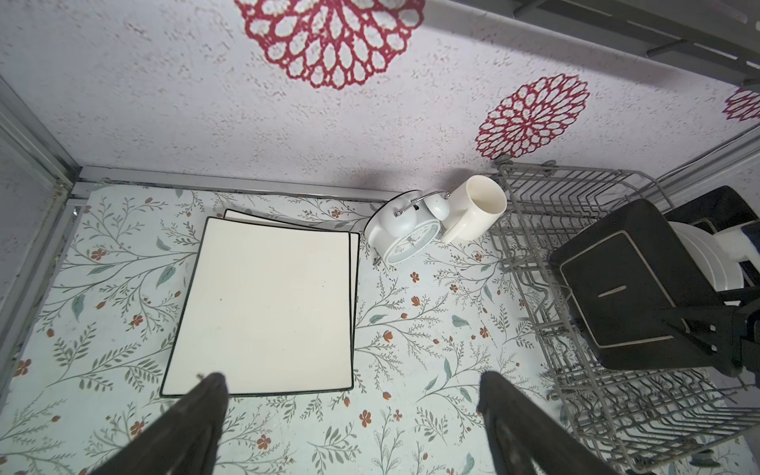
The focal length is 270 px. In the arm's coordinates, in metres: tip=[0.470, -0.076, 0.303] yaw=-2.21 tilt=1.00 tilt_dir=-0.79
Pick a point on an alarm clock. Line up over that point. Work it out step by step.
Alarm clock: pixel (402, 226)
Going straight down, the gripper lands at: (312, 392)
Gap right in the image ≈ 0.092 m
Gap up in the image ≈ 0.174 m
Image right, in the arm's axes = (cos(yaw), sin(yaw)) = (cos(-2.21), sin(-2.21)) = (-0.597, -0.803)
Image up, in the arm's axes = (-sin(yaw), cos(yaw)) = (0.803, -0.597)
Move = gap right × image right + gap up × image up = 0.092 × (-0.597, -0.803) + 0.174 × (0.803, -0.597) = (0.085, -0.178) m
New position = tip + move = (0.470, -0.076) + (0.085, -0.178) = (0.555, -0.254) m
Length of the move = √(0.085² + (-0.178)²) = 0.197 m
Lined up to begin with (within 0.02 m)? 0.197 ≥ 0.02, so no
